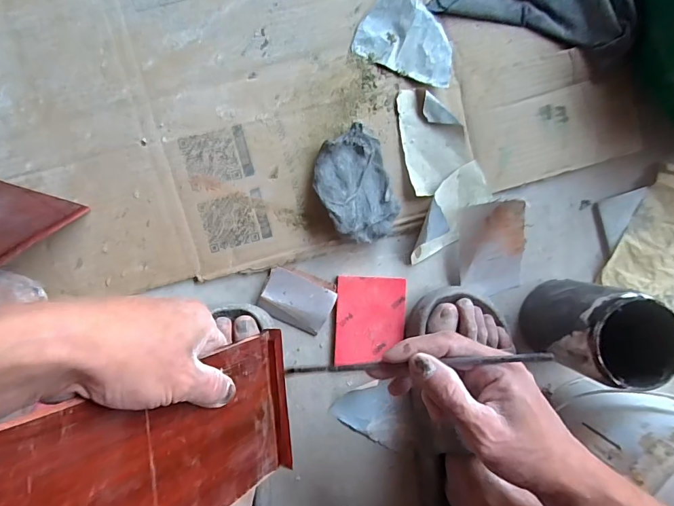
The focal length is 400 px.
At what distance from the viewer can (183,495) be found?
25.7 centimetres

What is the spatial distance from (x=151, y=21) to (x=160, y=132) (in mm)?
103

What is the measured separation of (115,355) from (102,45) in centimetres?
32.7

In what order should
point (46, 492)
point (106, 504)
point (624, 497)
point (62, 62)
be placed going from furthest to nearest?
point (62, 62)
point (624, 497)
point (106, 504)
point (46, 492)

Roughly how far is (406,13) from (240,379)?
377 mm

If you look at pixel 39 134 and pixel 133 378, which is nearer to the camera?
pixel 133 378

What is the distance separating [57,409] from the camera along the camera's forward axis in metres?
0.199

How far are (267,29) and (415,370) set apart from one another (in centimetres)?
34.7

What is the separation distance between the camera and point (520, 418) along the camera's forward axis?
0.267 meters

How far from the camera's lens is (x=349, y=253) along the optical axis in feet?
1.420

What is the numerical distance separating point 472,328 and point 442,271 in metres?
0.072

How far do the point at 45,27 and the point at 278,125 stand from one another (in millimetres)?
229

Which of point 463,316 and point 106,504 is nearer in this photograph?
point 106,504

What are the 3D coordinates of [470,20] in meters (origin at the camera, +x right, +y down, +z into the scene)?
(0.140, -0.245, 0.426)

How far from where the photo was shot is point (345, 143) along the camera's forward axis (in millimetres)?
401

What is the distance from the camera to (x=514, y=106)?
17.34 inches

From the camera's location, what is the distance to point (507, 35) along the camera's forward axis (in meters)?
0.431

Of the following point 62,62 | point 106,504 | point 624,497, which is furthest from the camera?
point 62,62

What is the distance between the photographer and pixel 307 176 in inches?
16.25

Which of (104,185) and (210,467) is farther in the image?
(104,185)

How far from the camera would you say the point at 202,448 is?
0.271m

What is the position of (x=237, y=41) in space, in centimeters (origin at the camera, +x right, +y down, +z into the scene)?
(-9.8, -20.7, 39.3)

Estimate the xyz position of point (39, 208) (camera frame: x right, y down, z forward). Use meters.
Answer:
(-0.271, -0.040, 0.363)
